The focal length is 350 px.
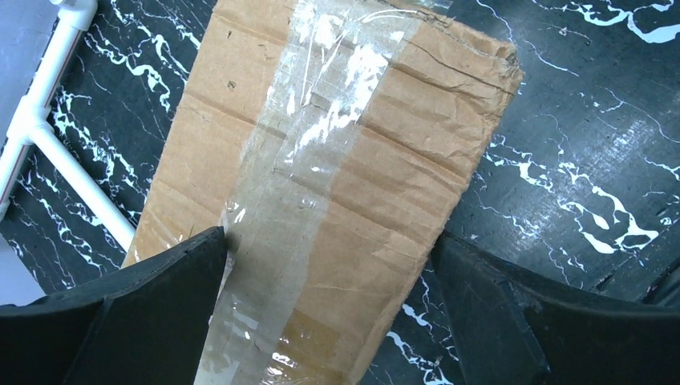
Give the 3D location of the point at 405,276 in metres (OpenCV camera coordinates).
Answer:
(0.026, 0.029, 0.127)

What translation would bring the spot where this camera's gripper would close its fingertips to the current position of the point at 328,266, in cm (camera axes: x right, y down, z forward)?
(0.0, 0.9, -1.8)

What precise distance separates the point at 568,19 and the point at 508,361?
31.0cm

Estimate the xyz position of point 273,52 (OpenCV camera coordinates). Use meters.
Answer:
(-0.024, -0.058, 0.139)

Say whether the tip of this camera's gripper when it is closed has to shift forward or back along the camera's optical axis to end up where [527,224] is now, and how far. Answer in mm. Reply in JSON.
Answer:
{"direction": "forward", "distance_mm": 154}

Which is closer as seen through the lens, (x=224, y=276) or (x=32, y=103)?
(x=224, y=276)

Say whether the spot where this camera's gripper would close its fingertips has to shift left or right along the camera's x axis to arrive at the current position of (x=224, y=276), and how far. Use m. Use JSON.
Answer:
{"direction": "left", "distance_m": 0.042}

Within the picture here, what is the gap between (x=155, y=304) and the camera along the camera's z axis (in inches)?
3.58

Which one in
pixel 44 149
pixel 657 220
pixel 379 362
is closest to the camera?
pixel 657 220

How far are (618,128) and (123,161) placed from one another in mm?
546

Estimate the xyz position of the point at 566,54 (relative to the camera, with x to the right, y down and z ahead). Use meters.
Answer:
(0.193, -0.117, 0.284)

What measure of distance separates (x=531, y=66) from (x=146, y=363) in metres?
0.34

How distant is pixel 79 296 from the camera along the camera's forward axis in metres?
0.08

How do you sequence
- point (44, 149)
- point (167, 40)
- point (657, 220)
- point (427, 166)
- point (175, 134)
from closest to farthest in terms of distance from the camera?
point (427, 166) < point (175, 134) < point (657, 220) < point (167, 40) < point (44, 149)

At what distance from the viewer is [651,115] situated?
268 mm

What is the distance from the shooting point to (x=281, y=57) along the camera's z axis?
0.14 m

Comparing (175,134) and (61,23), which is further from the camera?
(61,23)

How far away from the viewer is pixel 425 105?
4.71 inches

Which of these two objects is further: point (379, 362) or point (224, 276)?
point (379, 362)

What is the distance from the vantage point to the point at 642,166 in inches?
10.71

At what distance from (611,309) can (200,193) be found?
0.14 metres

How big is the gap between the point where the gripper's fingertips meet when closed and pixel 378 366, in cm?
27.0

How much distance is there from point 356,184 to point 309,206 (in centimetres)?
2.0

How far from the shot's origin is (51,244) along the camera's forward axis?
1.734 feet

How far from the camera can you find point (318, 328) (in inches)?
5.19

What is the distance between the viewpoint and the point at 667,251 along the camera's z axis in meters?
0.27
